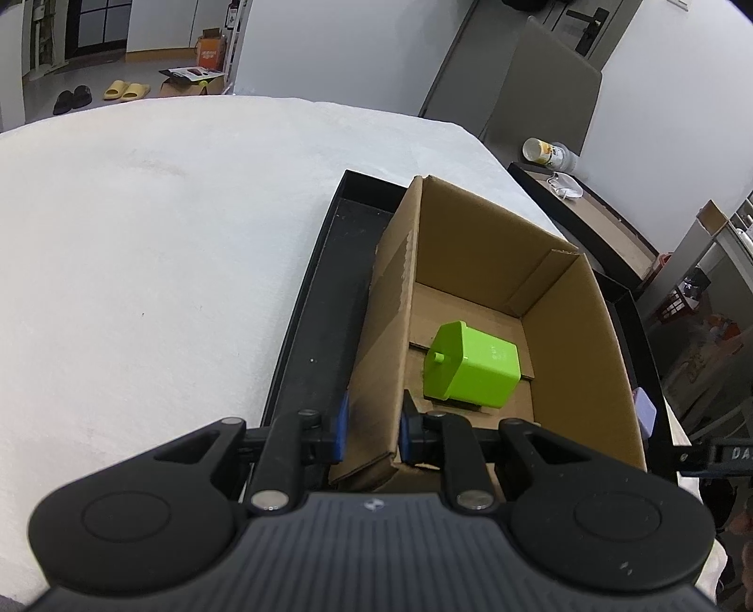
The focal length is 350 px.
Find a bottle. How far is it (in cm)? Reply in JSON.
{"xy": [547, 153], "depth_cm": 72.0}
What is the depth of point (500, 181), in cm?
53.0
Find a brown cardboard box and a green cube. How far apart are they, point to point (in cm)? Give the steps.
Brown cardboard box: pixel (579, 338), depth ≈ 21.9 cm
Green cube: pixel (470, 373), depth ≈ 19.9 cm
Offset across the image ≈ 9.2 cm
Depth offset = 21.9 − 19.9 = 2.0 cm
Total distance = √(offset across the image² + depth offset²) = √(9.2² + 2.0²) = 9.4 cm
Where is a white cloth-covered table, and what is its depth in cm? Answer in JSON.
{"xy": [141, 245], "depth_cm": 23.9}
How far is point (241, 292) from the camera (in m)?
0.244
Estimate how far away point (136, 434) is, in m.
0.159
